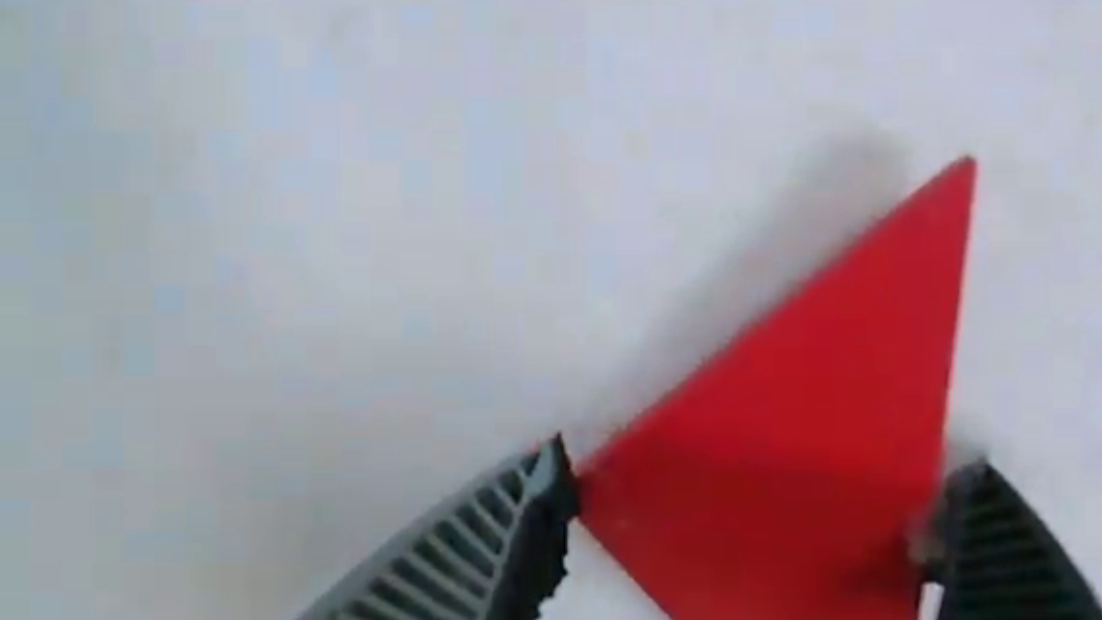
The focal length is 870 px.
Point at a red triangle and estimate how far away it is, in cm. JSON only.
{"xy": [757, 499], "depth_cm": 11.9}
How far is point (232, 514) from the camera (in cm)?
13.4
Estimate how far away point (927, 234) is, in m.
0.106
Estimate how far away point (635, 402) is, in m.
0.126
